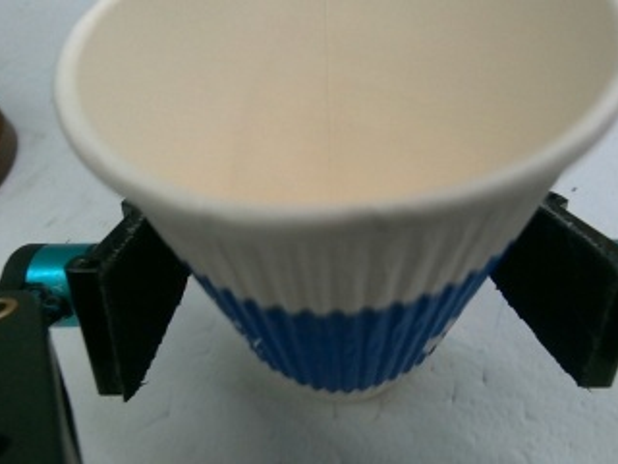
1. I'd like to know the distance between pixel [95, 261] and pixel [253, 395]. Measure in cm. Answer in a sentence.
I'd say 6.6 cm.
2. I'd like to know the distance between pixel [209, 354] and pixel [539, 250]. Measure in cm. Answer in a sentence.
I'd say 9.2 cm.
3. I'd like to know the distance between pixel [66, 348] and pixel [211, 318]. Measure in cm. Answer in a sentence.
I'd say 4.4 cm.
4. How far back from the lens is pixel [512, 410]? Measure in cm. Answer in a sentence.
Pixel [512, 410] sits about 11.0 cm away.
